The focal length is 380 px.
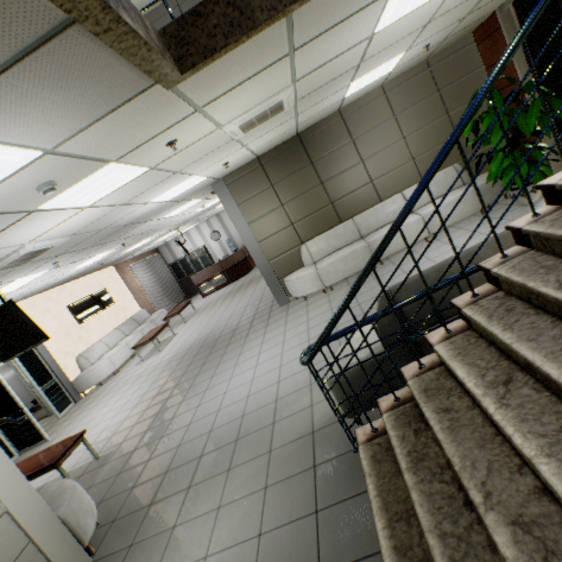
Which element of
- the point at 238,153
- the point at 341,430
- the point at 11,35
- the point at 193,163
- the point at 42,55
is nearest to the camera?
the point at 11,35

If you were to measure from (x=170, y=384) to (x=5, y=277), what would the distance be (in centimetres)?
355

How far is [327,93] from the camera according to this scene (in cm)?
602

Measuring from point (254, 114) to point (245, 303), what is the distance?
7.79m

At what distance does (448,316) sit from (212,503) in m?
2.82

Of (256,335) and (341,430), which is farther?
(256,335)

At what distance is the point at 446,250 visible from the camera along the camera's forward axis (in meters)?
6.91

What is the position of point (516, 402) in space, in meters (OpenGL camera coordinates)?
(1.21, -0.63, -1.92)

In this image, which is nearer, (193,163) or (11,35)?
(11,35)

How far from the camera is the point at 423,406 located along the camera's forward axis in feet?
8.26

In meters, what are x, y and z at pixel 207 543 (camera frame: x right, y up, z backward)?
(-0.62, -2.21, -3.15)

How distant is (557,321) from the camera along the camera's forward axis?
2.06 m

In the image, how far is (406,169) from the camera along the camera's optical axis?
8.43m

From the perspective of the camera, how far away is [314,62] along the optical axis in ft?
13.7

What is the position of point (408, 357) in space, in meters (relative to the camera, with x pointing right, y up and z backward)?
(1.12, -0.68, -3.32)

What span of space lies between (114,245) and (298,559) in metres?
9.26

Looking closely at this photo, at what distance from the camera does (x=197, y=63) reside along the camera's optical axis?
2.58 m

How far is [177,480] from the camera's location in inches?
170

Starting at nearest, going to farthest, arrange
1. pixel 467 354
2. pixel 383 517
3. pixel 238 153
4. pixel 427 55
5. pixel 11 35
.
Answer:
pixel 11 35
pixel 383 517
pixel 467 354
pixel 238 153
pixel 427 55

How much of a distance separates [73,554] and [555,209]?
506cm

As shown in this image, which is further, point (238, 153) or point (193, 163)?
point (238, 153)

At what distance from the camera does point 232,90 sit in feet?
12.1

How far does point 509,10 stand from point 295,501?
846 centimetres
